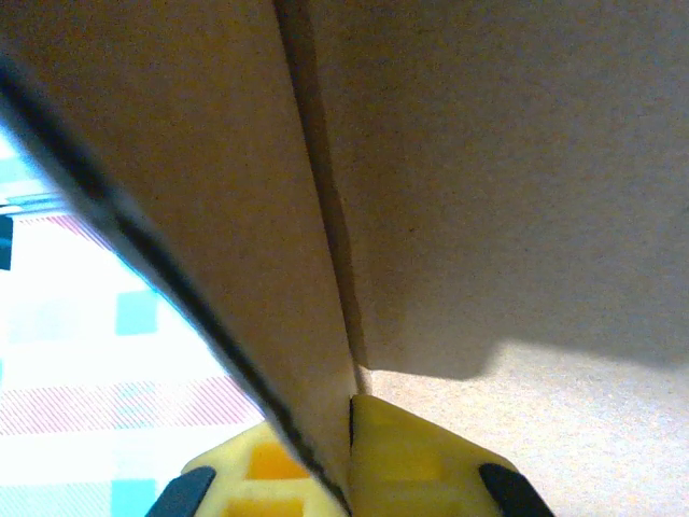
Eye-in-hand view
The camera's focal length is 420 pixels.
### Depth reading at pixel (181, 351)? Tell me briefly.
Somewhere near 0.775 m.

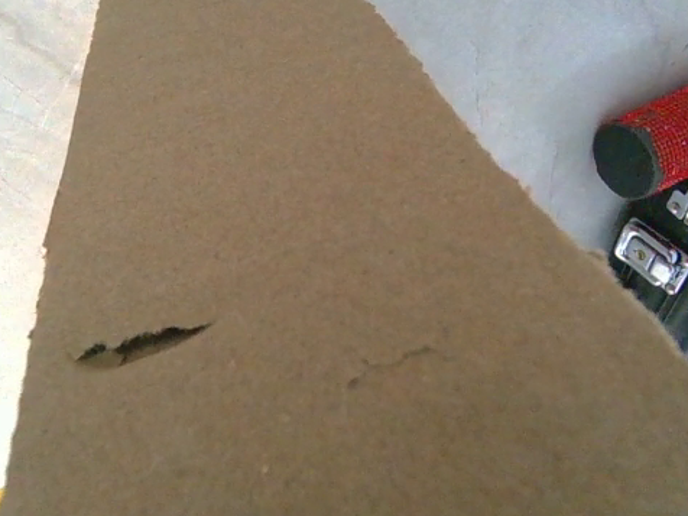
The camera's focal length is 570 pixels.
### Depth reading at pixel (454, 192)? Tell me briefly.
Somewhere near 0.066 m.

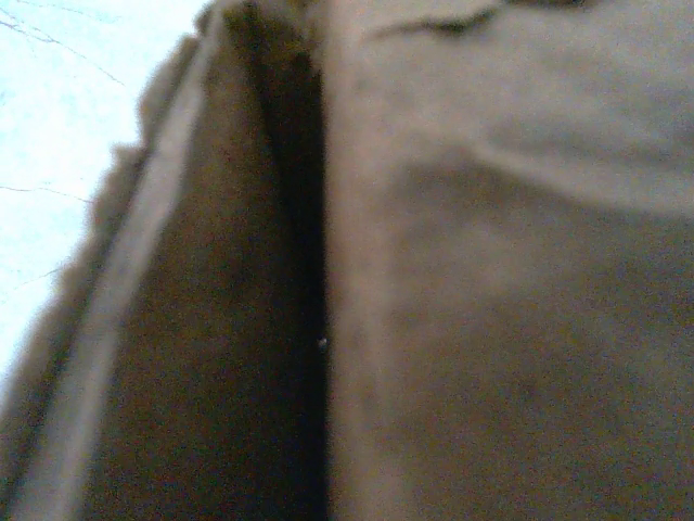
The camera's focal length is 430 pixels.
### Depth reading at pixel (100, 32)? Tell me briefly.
Somewhere near 0.175 m.

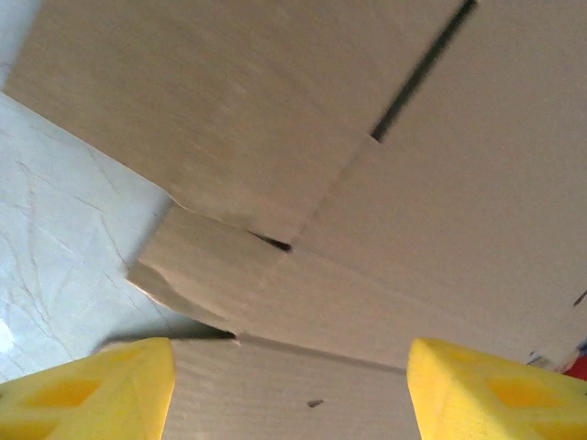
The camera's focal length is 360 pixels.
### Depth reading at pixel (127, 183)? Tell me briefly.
Somewhere near 0.119 m.

